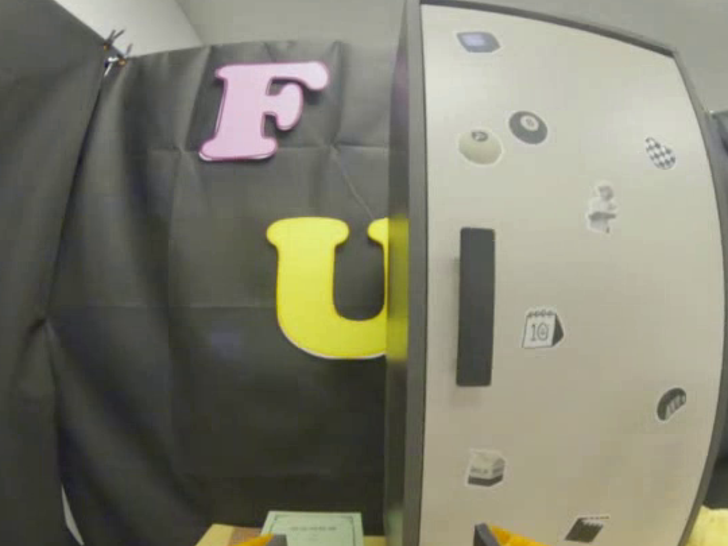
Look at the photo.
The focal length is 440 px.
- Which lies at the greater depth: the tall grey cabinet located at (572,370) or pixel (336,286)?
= pixel (336,286)
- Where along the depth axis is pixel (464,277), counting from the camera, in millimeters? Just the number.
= 388
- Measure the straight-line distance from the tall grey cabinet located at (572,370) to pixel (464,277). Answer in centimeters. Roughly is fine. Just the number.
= 16
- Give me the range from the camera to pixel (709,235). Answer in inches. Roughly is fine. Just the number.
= 16
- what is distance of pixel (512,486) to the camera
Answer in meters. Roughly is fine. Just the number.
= 0.38
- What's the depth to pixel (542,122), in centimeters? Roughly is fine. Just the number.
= 43
